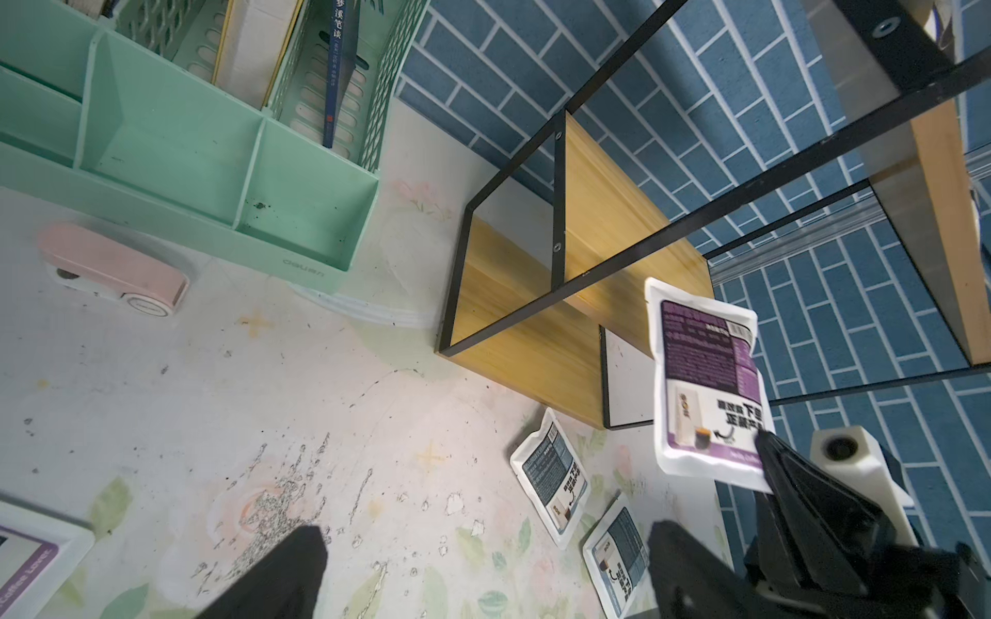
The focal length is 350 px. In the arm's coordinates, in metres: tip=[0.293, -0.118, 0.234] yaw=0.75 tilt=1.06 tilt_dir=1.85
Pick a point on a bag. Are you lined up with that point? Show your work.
Bag: at (710, 398)
Where the gripper would land if lowered straight down: (292, 511)
Offset right in the image ≈ 0.193 m
Offset up in the image ≈ 0.063 m
Image right, in the arm's axes = (cos(yaw), sin(yaw)) = (cos(0.75), sin(0.75)) = (0.732, 0.682)
Image up, in the arm's axes = (-sin(yaw), cos(yaw)) = (-0.682, 0.732)
Move = offset right · image right + offset up · image up = 0.193 · (0.732, 0.682) + 0.063 · (-0.682, 0.732) = (0.098, 0.178) m
New position = tip + move = (0.293, -0.118) + (0.098, 0.178) = (0.391, 0.060) m
Length of the move = √(0.098² + 0.178²) = 0.203 m
Lined up (within 0.02 m)? 0.203 ≥ 0.02, so no
